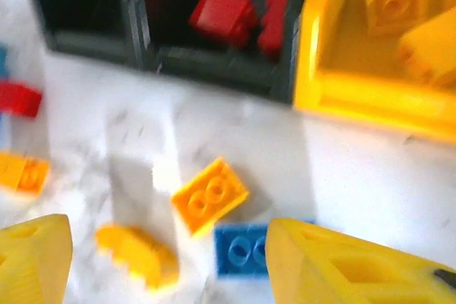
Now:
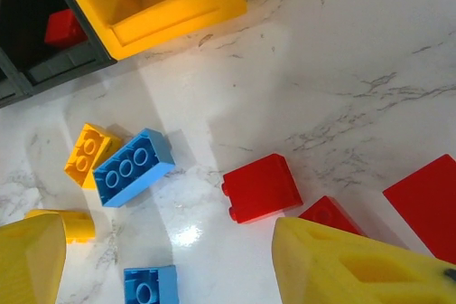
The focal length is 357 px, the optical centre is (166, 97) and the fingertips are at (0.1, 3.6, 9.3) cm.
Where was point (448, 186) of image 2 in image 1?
out of view
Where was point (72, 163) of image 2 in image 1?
[182, 194]
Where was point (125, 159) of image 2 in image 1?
[262, 238]
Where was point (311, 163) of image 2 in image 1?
out of view
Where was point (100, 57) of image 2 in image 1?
[274, 91]
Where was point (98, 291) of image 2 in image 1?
out of view
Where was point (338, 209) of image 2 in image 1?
out of view
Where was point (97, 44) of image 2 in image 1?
[284, 78]
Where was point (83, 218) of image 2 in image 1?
[169, 258]
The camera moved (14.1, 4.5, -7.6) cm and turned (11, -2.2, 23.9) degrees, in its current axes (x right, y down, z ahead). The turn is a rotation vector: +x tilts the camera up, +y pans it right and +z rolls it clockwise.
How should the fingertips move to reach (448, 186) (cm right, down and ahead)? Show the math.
In image 1: out of view, so can't triangulate
Estimated depth ≈ 15.0 cm
Right of the camera ≈ 12.0 cm
Down from the camera ≈ 3.8 cm
From the fingertips = (right, down, depth) − fingertips = (12.0, 3.8, 15.0) − (0.1, 3.6, 9.3) = (11.9, 0.2, 5.7) cm
Between the fingers? no
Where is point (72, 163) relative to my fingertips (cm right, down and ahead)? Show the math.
In image 1: (182, 194)
Lens distortion: small
With the camera's turn undone = (182, 194) rotated by (-11, 2.2, -23.9) degrees = (253, 252)
Disparity in x = 253 − 72 = 181 px
Pixels from centre = 253 − 166 = 87 px
Depth = (focal length × move right − pixels from centre × move ahead) / disparity = (357 × 14.1 − 87 × (-7.6)) / 181 = (5033.7 − (-661.2)) / 181 = 5694.9 / 181 = 31.5 cm
Right of the camera = (x − centre x) × depth / focal length = (72 − 166) × 31.5 / 357 = -8.3 cm
Down from the camera = (y − centre y) × depth / focal length = (163 − 97) × 31.5 / 357 = 5.8 cm
From the fingertips = (right, down, depth) − fingertips = (-8.3, 5.8, 31.5) − (0.1, 3.6, 9.3) = (-8.4, 2.2, 22.2) cm
Between the fingers? no
